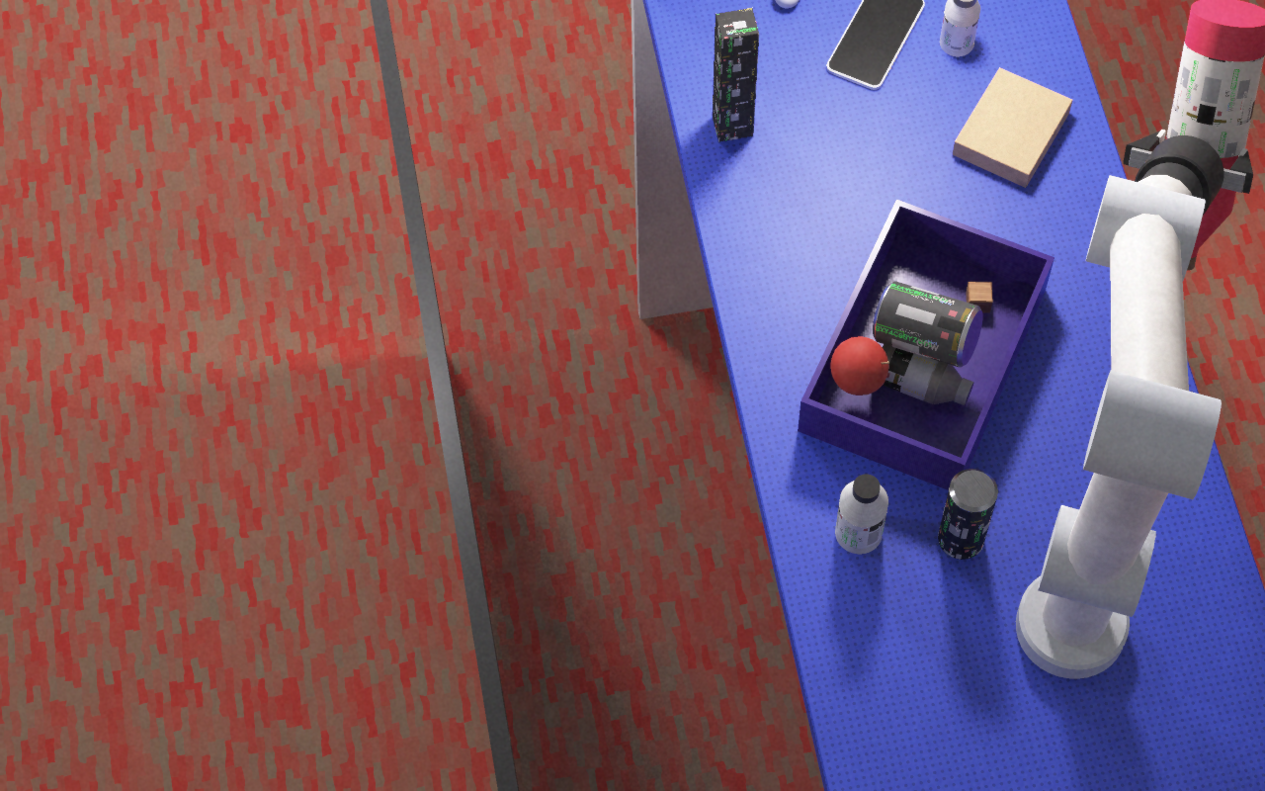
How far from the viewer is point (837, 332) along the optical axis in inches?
108.44

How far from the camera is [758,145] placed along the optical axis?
9.740 ft

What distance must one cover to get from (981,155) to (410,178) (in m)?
0.71

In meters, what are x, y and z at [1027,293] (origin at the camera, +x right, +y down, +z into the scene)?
(0.477, -0.123, 2.860)

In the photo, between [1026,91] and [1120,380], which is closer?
[1120,380]

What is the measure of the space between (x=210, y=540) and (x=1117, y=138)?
1.66 m

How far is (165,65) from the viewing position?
4129 mm

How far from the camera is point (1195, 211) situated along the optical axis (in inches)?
95.64

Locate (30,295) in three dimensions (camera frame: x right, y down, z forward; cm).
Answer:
(-99.5, -16.6, 391.3)

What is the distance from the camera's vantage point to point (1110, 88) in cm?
408.0

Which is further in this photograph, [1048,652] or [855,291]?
[855,291]

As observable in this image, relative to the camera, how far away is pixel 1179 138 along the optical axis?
8.486ft

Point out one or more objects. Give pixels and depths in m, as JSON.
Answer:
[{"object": "block", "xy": [980, 295], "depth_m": 2.827}, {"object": "box", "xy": [734, 74], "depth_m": 2.851}]

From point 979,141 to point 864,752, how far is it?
0.80 meters

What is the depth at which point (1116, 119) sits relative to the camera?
4.05 m

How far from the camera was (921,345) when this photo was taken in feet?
8.90

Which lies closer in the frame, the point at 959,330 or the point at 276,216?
the point at 959,330

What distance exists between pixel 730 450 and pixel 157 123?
1162 mm
